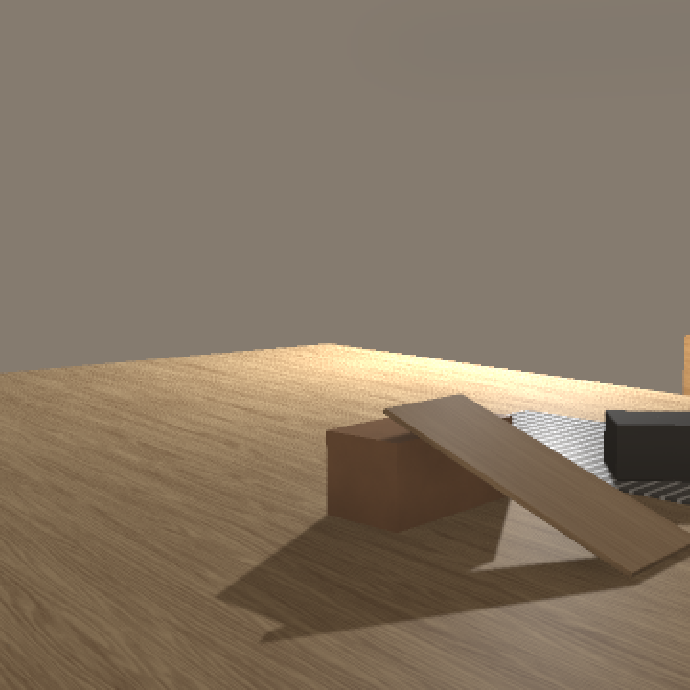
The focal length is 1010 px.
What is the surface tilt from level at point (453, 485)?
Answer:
90 deg
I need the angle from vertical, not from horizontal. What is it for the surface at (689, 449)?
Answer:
0 deg
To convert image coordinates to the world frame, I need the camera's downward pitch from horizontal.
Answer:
6 deg
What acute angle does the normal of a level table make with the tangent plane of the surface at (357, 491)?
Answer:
0 deg
